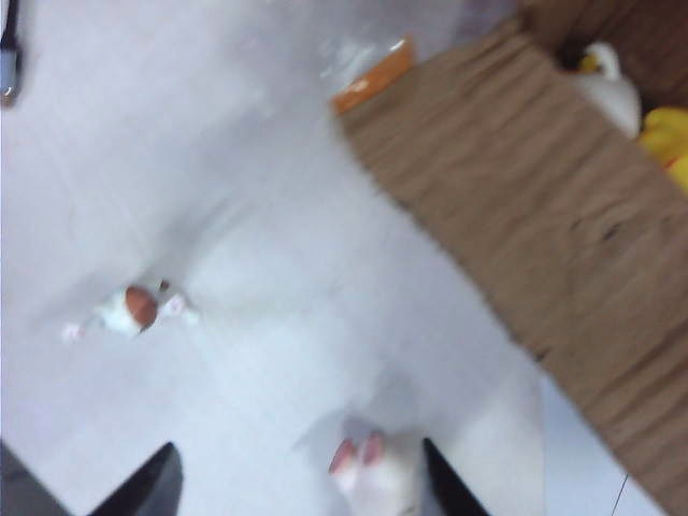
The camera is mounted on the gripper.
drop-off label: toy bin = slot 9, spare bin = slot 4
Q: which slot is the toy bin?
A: slot 9
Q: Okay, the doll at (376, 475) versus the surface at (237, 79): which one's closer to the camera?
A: doll at (376, 475)
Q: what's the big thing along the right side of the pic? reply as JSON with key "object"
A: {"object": "brown cardboard box with an open flap"}
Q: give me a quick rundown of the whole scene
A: Looking down at a pale, shiny surface with a brown cardboard box on the right that has white and yellow toy-like items inside. A small white and brown object lies on the left, and a white thing with two pink ear-like tips is at the bottom. Dark gripper fingers poke in at the bottom edge.
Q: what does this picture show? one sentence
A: A blurry wrist-cam view of a few small toy-like objects on a pale surface next to an open cardboard box.
